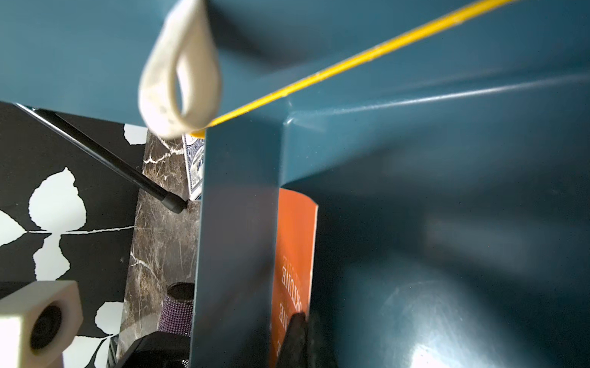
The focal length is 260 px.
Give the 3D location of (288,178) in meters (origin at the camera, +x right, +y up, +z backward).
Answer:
(-0.003, 0.003, -0.157)

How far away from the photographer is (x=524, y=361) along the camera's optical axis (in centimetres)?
8.6

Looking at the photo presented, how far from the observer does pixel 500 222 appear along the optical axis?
8.5 centimetres

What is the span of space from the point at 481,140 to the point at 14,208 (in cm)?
61.6

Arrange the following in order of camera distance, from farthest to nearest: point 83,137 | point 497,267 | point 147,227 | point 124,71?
point 147,227
point 83,137
point 497,267
point 124,71

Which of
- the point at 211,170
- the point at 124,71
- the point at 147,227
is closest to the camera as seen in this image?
the point at 124,71

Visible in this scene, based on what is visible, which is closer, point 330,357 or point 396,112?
point 330,357

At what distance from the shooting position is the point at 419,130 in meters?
0.096

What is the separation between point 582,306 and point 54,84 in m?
0.170

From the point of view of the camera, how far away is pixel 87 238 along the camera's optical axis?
0.492 m

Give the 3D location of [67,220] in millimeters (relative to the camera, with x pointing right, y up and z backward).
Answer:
(-401, -60, -469)

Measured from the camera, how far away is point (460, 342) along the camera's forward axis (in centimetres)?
9.8

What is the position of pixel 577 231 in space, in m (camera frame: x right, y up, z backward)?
(0.084, -0.013, -0.073)

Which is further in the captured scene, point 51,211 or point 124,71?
point 51,211

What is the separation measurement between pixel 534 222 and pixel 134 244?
1.864ft

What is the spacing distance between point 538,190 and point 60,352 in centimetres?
21.1

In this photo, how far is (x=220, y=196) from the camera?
13.6 centimetres

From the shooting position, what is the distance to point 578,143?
6.9 centimetres

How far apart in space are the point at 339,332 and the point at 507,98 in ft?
0.400

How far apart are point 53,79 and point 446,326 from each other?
154 mm

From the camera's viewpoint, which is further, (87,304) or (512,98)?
(87,304)

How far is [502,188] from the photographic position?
0.082m

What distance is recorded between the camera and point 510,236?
0.084 m
